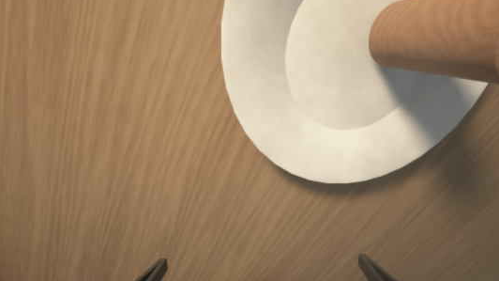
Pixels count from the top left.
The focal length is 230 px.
What's the planar correction from the current tool axis to the plate at 326,61? Report lengths in inches. Round it. Answer in JSON. Count right and up as positive.
Answer:
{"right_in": 1, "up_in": 4}
What forward advance puts the fingertips level with the plate at 326,61? Report lengths in inches. Round it. Answer in JSON.
Answer:
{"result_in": 2}
Work out how the tool tip must move in its own frame to touch the cylinder. Report lengths in inches. Round it. Answer in JSON. Use signs: + is right and up and forward.
Answer:
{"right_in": 3, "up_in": 4, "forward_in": -1}
remaining fingertip advance to pixel 396,34? Report lengths in inches. Round it. Answer in JSON.
Answer:
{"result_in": 1}
For the next grasp on pixel 396,34, shift left or shift right? Answer in JSON.
Answer:
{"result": "right"}
